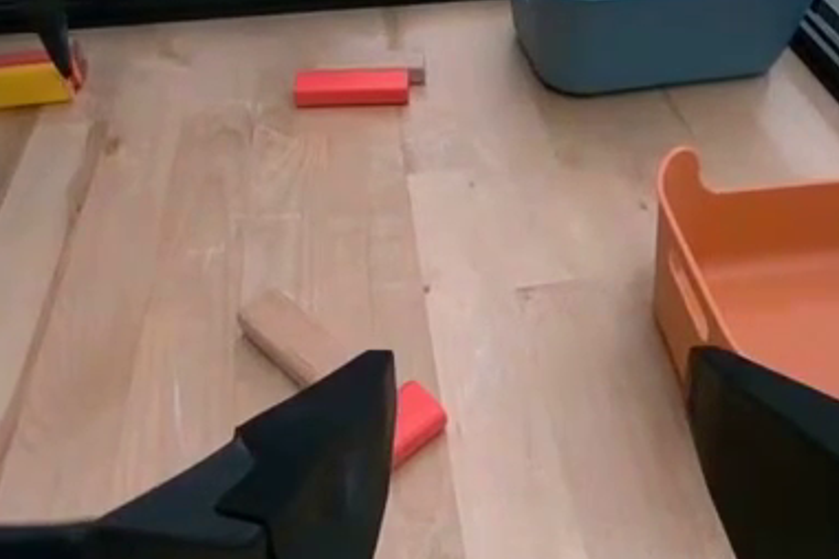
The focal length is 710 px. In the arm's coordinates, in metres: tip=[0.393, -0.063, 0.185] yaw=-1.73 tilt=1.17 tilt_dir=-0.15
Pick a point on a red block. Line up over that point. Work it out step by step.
Red block: at (421, 419)
Where the gripper would land: below the image
Error right in the image ≈ -0.037 m
Error up in the image ≈ 0.103 m
Image right, in the arm's axes = (cos(yaw), sin(yaw)) = (cos(-1.73), sin(-1.73)) = (-0.159, -0.987)
Image up, in the arm's axes = (-sin(yaw), cos(yaw)) = (0.987, -0.159)
Move = error right × image right + error up × image up = -0.037 × (-0.159, -0.987) + 0.103 × (0.987, -0.159) = (0.108, 0.020) m
New position = tip + move = (0.393, -0.063) + (0.108, 0.020) = (0.501, -0.043) m
Length of the move = √(0.108² + 0.020²) = 0.110 m
Lined up already (within 0.02 m)? 0.110 ≥ 0.02, so no
